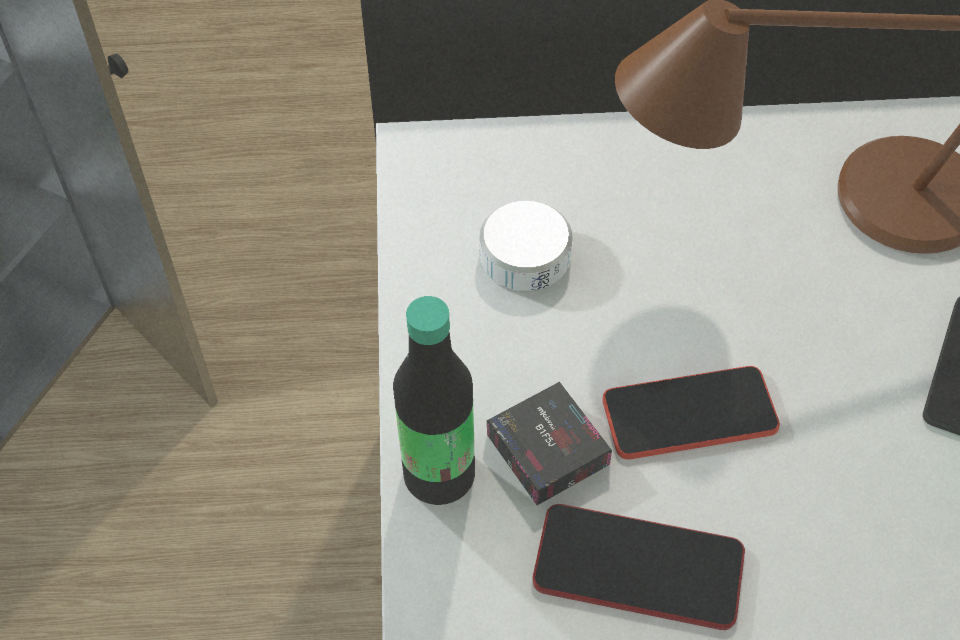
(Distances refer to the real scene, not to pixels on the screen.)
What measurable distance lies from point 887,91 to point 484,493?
725mm

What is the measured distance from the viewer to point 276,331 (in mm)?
2058

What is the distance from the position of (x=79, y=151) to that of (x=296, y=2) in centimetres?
91.0

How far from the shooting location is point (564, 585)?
104.2 cm

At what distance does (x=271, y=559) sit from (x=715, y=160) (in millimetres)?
892

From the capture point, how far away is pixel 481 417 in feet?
3.737

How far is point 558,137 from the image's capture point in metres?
1.323

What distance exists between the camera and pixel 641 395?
1.141m

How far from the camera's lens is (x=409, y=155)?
1311 mm

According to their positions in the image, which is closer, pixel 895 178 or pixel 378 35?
pixel 895 178

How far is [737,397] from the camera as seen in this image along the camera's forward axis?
113.9cm

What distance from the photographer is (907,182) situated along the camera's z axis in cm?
126.2

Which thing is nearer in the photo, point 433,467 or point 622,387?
point 433,467

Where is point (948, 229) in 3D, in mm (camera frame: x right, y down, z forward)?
(433, -84, 1229)

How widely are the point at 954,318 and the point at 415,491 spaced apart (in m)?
0.506

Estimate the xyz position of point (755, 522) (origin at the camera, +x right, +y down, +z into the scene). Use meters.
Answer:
(0.224, 0.165, 1.080)

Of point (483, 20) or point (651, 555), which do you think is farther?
point (483, 20)
